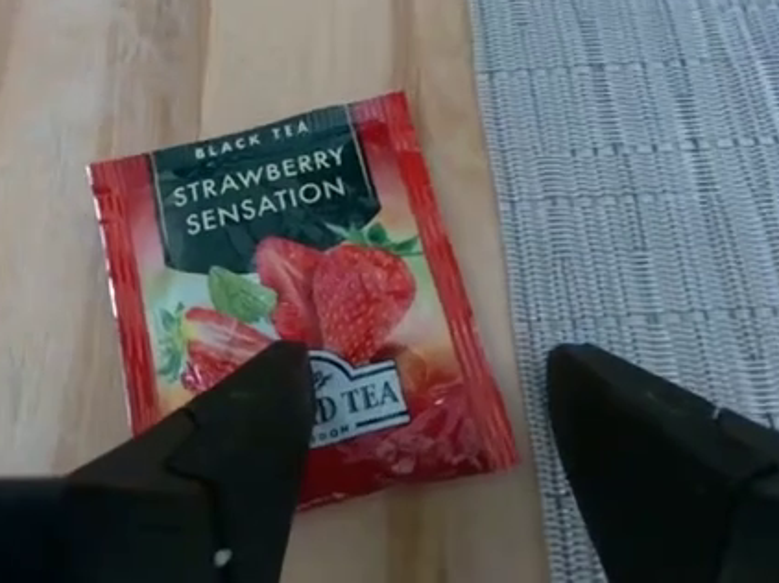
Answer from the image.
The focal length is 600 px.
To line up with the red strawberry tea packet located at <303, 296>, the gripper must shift left.
